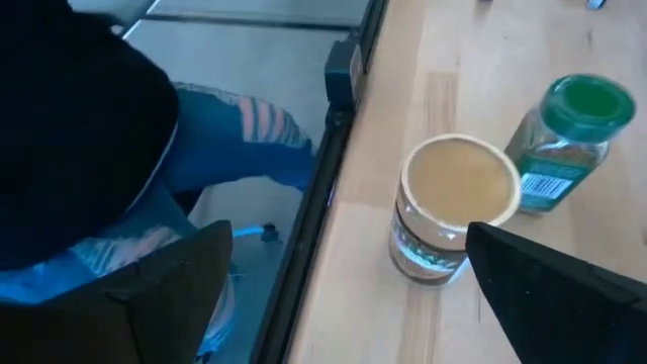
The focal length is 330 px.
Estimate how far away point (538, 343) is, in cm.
7.7
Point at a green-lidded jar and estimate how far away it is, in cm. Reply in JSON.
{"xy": [566, 131], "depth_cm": 18.8}
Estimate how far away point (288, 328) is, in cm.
23.9
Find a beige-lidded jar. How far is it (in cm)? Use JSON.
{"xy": [451, 206], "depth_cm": 15.9}
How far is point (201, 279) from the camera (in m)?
0.085
